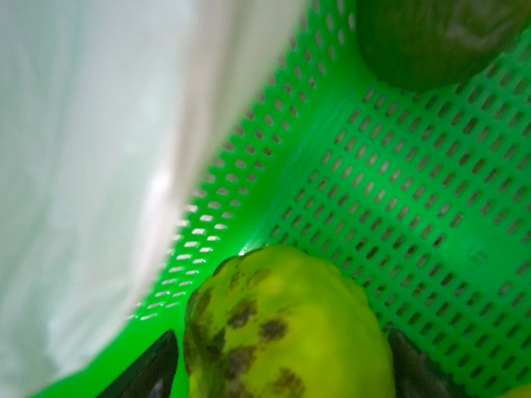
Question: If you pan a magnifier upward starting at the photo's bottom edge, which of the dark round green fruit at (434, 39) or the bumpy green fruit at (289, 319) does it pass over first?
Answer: The bumpy green fruit

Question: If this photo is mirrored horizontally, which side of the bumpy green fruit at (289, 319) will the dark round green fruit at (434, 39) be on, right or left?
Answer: Left

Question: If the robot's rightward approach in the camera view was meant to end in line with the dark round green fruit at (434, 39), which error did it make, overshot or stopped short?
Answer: Stopped short

